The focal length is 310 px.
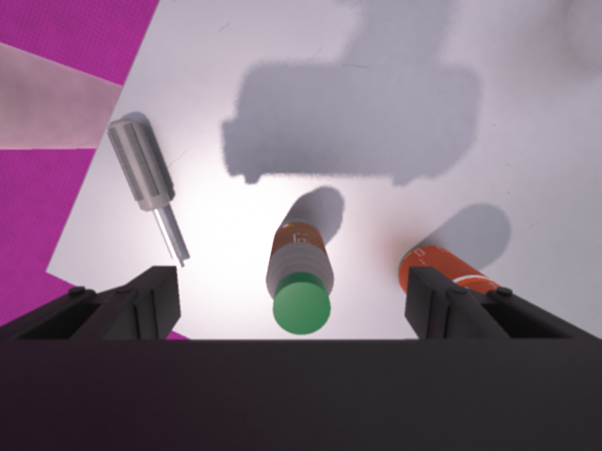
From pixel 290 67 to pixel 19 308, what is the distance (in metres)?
1.48

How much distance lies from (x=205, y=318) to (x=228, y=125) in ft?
0.57

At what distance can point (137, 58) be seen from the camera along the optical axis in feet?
0.77

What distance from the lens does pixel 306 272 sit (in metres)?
0.17

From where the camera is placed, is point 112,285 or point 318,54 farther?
point 112,285

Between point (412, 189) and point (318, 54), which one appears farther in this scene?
point (412, 189)

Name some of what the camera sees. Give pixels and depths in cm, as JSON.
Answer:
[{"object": "screwdriver", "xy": [144, 176], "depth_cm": 23.3}, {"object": "bottle", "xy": [299, 277], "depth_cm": 16.2}]

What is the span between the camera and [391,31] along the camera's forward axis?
235mm

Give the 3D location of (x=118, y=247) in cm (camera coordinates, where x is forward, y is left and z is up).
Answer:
(26.9, 15.6, -1.9)

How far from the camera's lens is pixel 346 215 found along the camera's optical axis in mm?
269

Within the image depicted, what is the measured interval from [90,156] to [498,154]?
3.905ft

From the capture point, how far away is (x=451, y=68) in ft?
0.80

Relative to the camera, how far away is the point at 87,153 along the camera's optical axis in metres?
1.05

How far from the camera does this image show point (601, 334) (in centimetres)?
30.5

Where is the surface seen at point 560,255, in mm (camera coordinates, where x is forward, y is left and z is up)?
(284, -234, -27)

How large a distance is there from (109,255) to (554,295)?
40.4 centimetres

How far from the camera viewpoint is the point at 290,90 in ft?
0.80
